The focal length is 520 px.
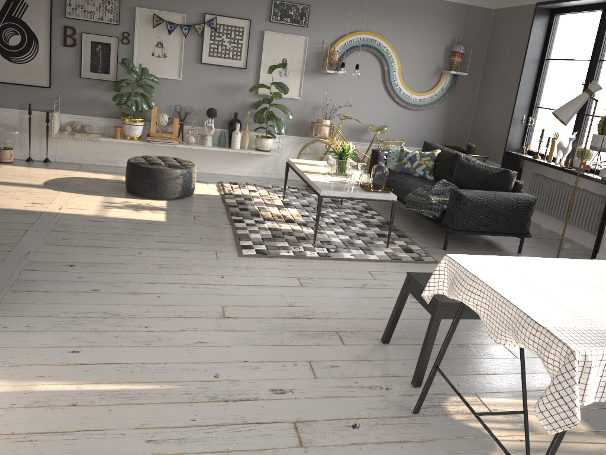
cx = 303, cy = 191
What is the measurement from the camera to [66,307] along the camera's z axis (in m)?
3.02

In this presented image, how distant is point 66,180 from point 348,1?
13.4ft

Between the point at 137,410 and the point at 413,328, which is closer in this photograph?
the point at 137,410

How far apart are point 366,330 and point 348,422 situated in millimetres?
896

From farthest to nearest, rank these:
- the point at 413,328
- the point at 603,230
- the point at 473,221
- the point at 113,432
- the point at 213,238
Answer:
1. the point at 603,230
2. the point at 473,221
3. the point at 213,238
4. the point at 413,328
5. the point at 113,432

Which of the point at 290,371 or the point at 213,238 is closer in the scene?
the point at 290,371

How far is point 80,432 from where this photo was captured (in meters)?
2.07

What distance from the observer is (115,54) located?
249 inches

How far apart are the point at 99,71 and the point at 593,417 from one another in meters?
5.97

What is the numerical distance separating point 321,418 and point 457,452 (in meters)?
0.60

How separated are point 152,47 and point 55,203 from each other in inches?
97.3

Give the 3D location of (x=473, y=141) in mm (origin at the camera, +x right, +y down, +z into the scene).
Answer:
(2460, -719, 7570)

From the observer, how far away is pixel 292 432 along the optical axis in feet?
7.30

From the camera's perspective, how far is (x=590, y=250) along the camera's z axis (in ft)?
18.4

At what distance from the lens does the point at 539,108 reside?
6747 millimetres

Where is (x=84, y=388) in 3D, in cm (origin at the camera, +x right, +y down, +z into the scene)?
(-98, 88, 234)

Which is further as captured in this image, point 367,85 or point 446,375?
point 367,85

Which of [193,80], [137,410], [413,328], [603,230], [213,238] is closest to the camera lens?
[137,410]

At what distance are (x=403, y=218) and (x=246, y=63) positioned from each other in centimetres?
279

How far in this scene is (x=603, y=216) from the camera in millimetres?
5183

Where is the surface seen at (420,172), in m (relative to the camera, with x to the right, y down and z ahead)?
(1.40, -0.23, 6.23)

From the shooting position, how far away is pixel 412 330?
3279 millimetres

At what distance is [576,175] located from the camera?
5.61 metres
